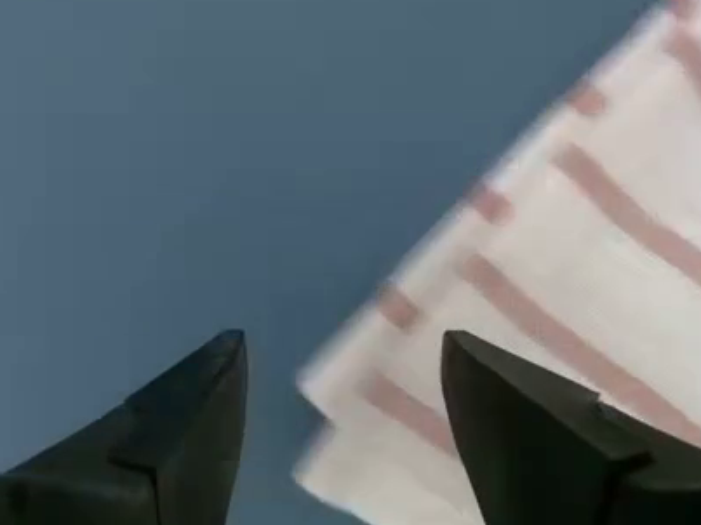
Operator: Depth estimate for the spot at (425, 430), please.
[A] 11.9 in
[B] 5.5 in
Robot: B
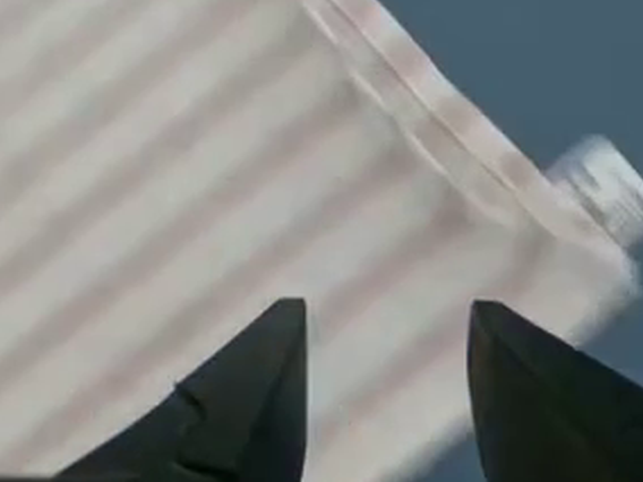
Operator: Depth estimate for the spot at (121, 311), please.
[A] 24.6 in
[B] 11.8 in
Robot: B
